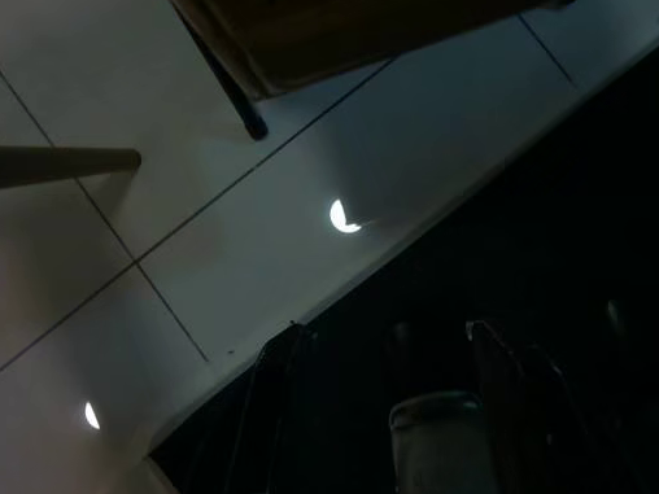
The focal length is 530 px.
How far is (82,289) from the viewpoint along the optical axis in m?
0.740

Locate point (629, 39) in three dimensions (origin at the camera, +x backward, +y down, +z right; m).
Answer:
(-0.657, -0.266, 0.385)

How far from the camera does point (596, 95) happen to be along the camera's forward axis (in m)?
0.662

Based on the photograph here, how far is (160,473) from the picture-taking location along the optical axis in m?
0.728

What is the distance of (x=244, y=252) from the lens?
0.716 meters

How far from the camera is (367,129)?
69.7cm

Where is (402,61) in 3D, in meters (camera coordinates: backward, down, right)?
(-0.695, -0.246, 0.098)

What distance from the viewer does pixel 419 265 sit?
2.257 ft

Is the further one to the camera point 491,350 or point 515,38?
point 515,38

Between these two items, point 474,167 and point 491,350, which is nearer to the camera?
point 491,350

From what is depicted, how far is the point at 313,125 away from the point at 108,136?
0.935ft

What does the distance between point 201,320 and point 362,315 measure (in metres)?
0.223

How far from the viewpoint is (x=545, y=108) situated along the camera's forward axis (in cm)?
67.0

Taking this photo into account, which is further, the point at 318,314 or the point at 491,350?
the point at 318,314

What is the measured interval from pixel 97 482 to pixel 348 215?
20.50 inches

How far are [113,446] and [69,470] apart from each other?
7.6 centimetres

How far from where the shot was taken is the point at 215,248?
72.1 centimetres

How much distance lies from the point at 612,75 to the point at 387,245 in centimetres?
36.3

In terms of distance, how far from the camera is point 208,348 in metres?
0.723

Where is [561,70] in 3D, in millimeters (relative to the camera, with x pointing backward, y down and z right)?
(-668, -228, 300)

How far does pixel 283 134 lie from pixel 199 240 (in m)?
0.186
